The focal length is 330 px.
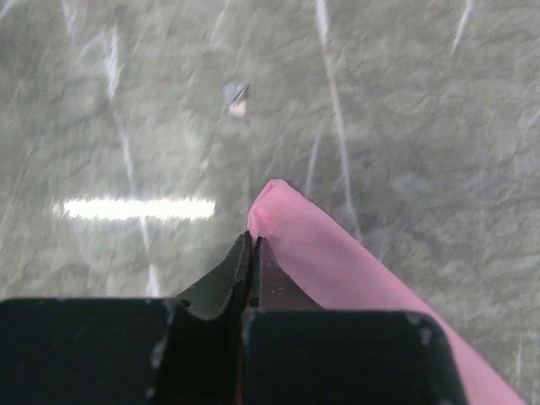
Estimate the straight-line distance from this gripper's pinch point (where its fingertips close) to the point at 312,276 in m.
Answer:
0.031

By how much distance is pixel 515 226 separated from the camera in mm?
162

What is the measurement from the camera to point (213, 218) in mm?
153

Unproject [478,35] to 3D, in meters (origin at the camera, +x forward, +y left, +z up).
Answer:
(0.160, -0.103, 0.083)

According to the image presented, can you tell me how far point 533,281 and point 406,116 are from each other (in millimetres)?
105

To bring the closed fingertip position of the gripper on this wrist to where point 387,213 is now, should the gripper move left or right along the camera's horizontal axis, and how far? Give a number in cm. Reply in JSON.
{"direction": "right", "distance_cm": 6.3}

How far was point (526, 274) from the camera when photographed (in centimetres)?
16.3

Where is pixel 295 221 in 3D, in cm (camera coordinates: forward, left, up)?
(15.4, -1.3, -0.8)

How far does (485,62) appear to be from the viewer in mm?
160

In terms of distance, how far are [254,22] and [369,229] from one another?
0.365ft

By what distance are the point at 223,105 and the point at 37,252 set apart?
0.352 ft

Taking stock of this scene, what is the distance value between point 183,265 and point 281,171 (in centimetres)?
6.3

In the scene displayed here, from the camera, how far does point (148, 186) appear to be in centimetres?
15.0

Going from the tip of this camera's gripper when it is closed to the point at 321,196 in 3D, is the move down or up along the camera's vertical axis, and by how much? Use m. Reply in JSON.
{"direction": "up", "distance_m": 0.022}

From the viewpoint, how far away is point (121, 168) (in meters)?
0.150

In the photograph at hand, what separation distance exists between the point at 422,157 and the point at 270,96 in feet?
0.258

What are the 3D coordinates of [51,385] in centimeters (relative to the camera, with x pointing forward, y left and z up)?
(2.9, 1.9, -1.6)

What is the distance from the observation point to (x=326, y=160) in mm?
156

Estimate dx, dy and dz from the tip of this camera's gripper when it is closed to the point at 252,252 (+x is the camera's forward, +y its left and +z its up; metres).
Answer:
(-0.022, 0.000, -0.001)

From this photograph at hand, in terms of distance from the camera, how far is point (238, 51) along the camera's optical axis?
0.152m

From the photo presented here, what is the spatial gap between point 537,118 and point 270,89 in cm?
13.3

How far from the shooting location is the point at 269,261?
11.1 centimetres
